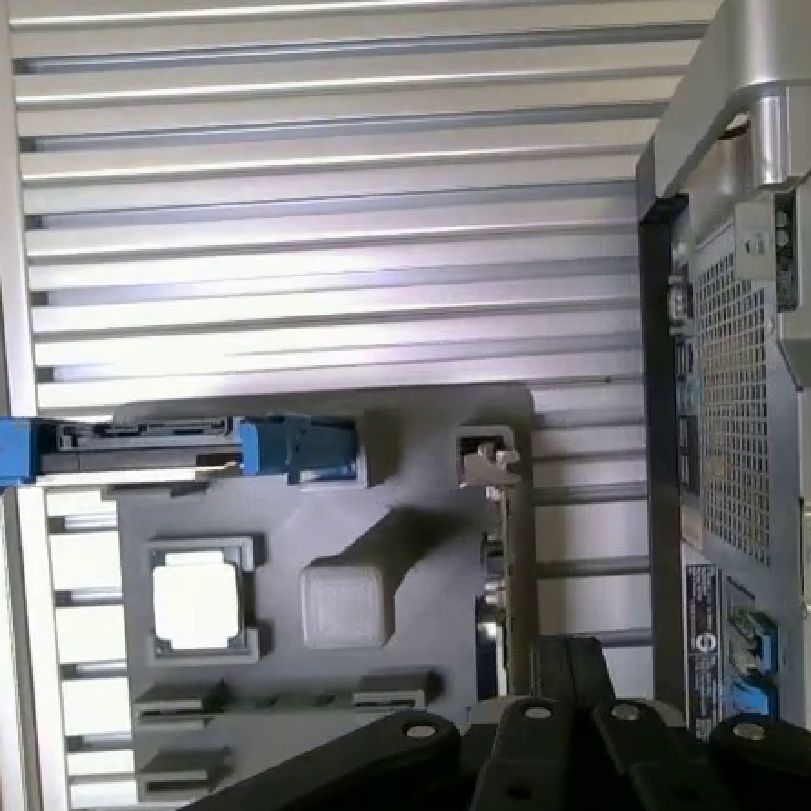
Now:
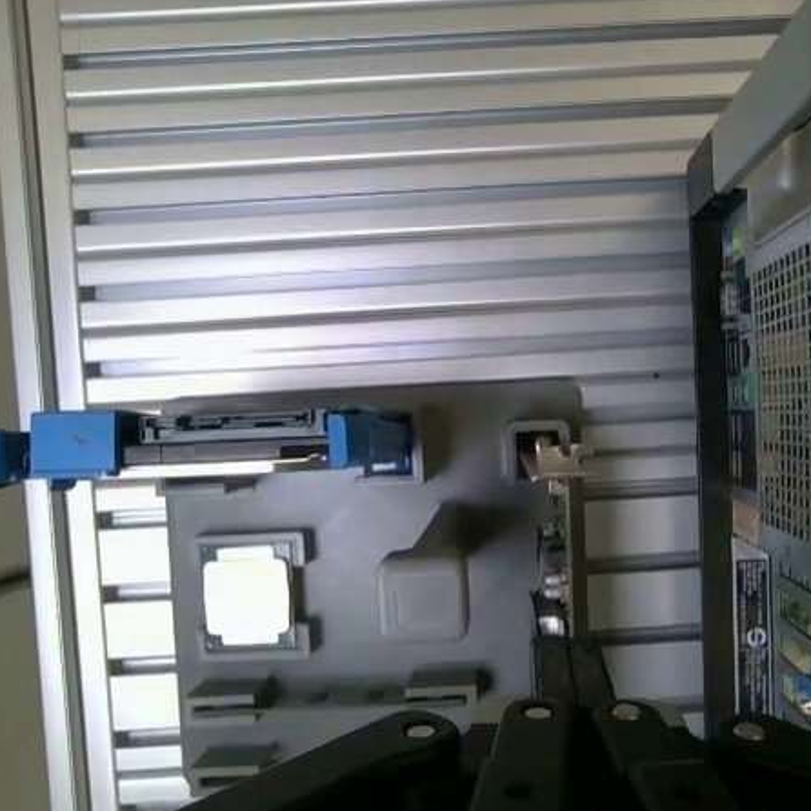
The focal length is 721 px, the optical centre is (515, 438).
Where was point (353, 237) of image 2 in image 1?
[304, 241]
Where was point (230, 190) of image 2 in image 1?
[181, 194]
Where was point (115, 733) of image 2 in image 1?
[67, 738]
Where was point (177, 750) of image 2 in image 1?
[128, 754]
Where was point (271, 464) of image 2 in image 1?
[192, 471]
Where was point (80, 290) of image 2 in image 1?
[32, 294]
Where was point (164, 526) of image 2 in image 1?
[116, 530]
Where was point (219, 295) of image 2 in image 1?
[170, 300]
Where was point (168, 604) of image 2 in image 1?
[119, 608]
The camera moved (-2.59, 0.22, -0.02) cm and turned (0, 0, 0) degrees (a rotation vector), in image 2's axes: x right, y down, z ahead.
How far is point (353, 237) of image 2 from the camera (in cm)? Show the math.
Match in image 1: (304, 241)
Lens distortion: small
With the camera's turn undone = (304, 241) rotated by (0, 0, 0) degrees = (304, 241)
Shift in x = 304 - 353 = -49 px
Pixels from centre = 304 - 515 = -211 px
Depth = (focal length * move right - pixels from centre * move ahead) / shift = (721 * (-2.59) - (-211) * (-0.02)) / (-49) = (-1867.39 - 4.22) / (-49) = -1871.61 / (-49) = 38.2 cm
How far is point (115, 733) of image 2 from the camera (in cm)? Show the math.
Match in image 1: (67, 738)
Lens distortion: small
With the camera's turn undone = (67, 738) rotated by (0, 0, 0) degrees = (67, 738)
Shift in x = 67 - 115 = -48 px
Pixels from centre = 67 - 515 = -448 px
Depth = (focal length * move right - pixels from centre * move ahead) / shift = (721 * (-2.59) - (-448) * (-0.02)) / (-48) = (-1867.39 - 8.96) / (-48) = -1876.35 / (-48) = 39.1 cm
